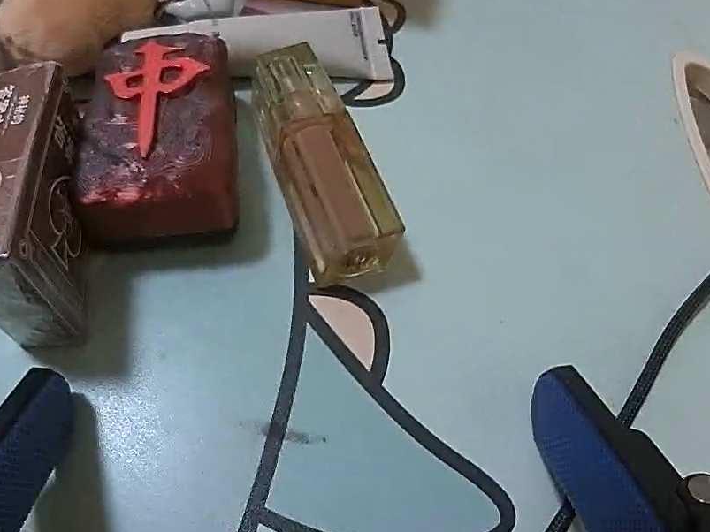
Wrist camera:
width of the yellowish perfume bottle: 2.4 cm
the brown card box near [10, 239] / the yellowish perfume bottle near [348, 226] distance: 7.1 cm
